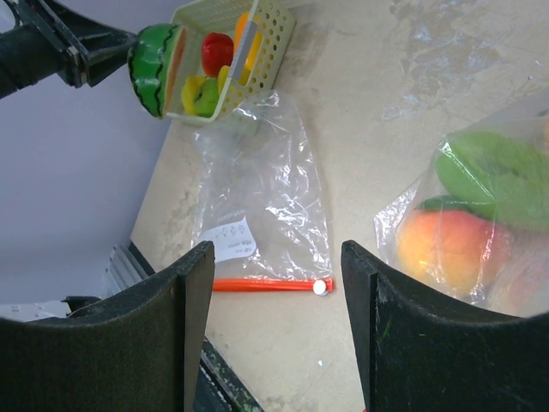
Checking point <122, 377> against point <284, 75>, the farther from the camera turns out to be point <284, 75>.
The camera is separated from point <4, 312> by 448mm.
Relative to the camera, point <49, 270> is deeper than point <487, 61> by 423mm.
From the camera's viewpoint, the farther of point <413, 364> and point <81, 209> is point <81, 209>.
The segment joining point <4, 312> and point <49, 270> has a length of 307mm.
